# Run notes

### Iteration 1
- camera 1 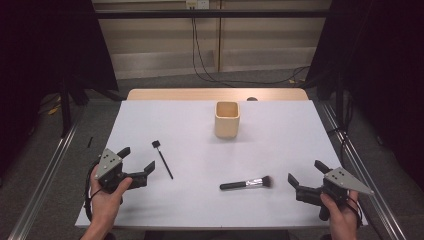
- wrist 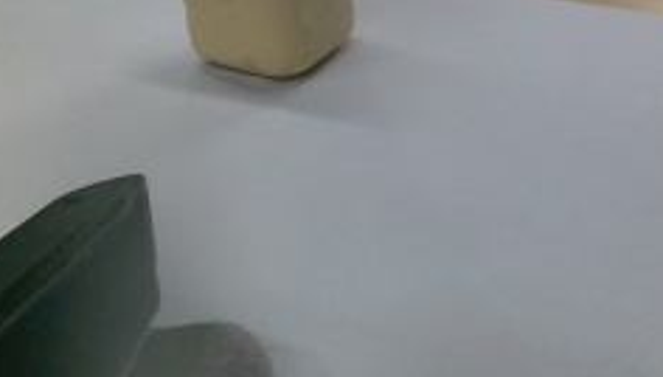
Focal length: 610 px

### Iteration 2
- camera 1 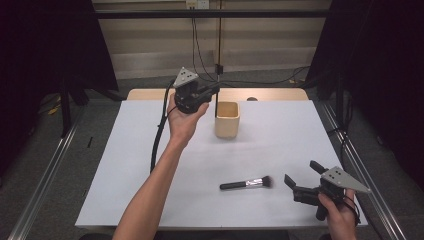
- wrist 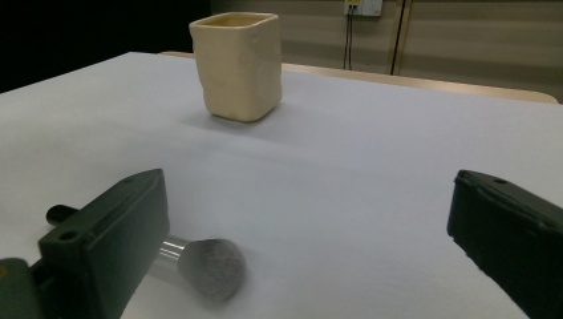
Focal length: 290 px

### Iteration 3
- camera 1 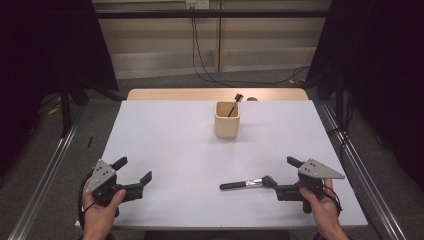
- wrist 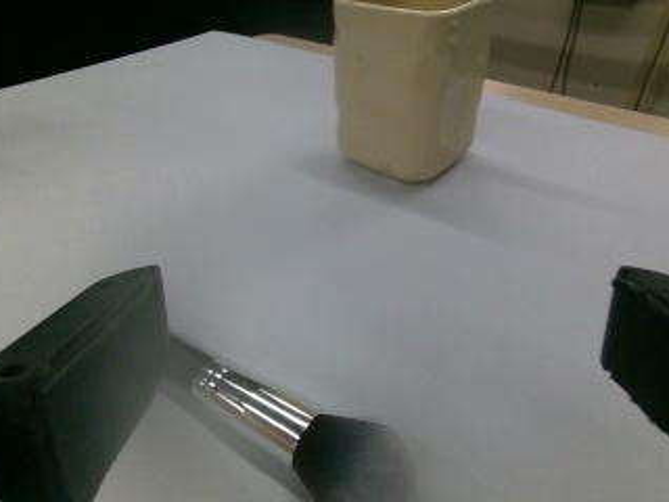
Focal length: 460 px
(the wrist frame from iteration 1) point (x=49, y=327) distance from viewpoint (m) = 0.068
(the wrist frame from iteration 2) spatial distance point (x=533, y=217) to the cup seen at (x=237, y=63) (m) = 0.279
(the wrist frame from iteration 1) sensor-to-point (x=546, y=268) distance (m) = 0.223
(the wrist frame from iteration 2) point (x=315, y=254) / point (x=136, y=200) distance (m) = 0.146
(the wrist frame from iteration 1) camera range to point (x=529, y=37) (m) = 0.375
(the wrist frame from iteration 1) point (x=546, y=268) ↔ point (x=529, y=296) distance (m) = 0.017
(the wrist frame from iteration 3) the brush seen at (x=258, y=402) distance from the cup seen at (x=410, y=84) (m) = 0.190
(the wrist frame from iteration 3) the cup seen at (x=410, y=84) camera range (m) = 0.260
